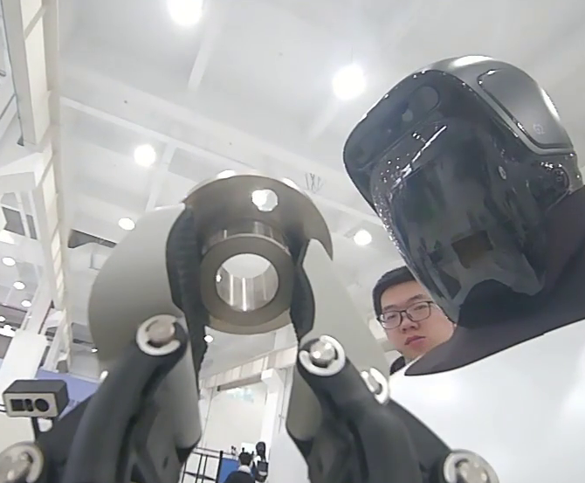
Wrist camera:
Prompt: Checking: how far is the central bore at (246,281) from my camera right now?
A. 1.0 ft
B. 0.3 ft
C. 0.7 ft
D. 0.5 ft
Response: D

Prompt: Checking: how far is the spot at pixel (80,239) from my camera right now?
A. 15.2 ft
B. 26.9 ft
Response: B

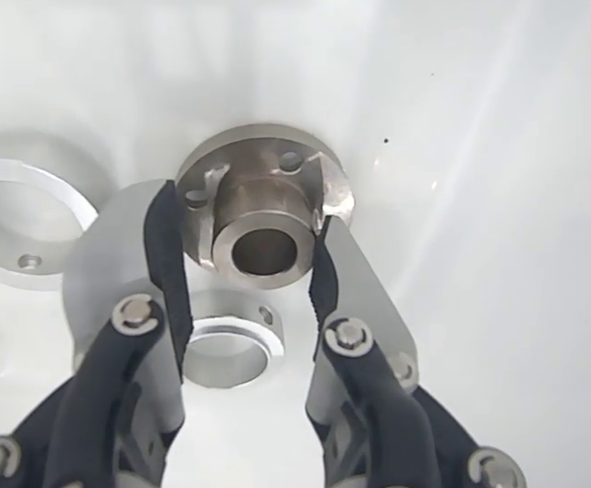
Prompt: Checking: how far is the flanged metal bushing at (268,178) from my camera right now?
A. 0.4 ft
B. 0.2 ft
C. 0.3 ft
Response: A

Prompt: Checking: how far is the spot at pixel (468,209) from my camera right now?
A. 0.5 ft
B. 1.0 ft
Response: A

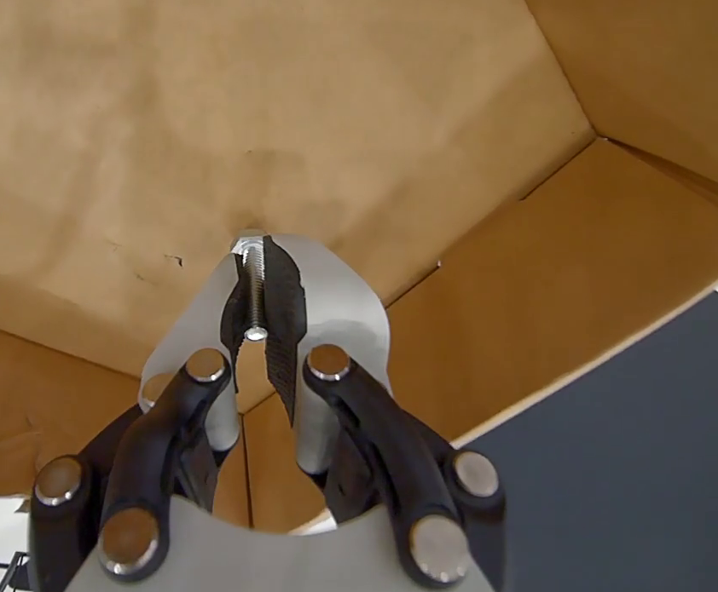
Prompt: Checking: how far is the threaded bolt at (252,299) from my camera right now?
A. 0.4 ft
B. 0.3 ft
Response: A

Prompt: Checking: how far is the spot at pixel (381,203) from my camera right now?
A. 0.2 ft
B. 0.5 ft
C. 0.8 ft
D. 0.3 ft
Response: B

